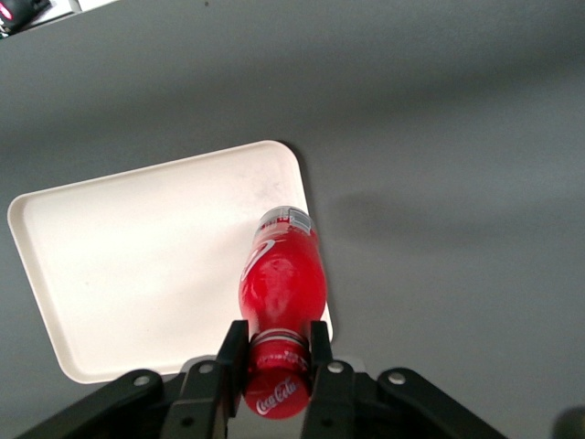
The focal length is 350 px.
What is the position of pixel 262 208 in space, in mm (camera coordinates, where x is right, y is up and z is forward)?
(-39, 13, 410)

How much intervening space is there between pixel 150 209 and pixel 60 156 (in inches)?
4.96

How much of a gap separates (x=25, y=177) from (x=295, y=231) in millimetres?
393

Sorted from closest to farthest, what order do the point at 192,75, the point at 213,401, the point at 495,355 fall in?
the point at 213,401 < the point at 192,75 < the point at 495,355

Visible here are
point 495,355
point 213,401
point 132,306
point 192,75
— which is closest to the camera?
point 213,401

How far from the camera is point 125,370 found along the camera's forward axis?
0.475m

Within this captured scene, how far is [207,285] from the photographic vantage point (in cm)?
43.7

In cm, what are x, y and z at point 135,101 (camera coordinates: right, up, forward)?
(-18.4, 13.5, 39.9)

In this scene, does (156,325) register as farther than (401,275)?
Yes

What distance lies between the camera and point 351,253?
1.349ft

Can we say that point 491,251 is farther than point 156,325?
No

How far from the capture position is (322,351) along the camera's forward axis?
0.398 feet

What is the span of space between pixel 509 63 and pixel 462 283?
0.239 metres

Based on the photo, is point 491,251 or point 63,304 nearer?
point 491,251

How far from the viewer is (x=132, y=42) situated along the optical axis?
1.269ft

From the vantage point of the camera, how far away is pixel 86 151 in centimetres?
41.7

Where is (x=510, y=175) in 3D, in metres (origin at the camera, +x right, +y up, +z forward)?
(0.230, 0.048, 0.377)

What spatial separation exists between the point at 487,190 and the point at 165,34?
1.282 feet

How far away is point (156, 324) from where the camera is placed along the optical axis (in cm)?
45.5

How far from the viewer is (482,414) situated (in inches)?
17.19

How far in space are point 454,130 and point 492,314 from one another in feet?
0.714

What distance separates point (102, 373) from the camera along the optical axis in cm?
48.0

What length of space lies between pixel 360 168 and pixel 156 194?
0.241 metres
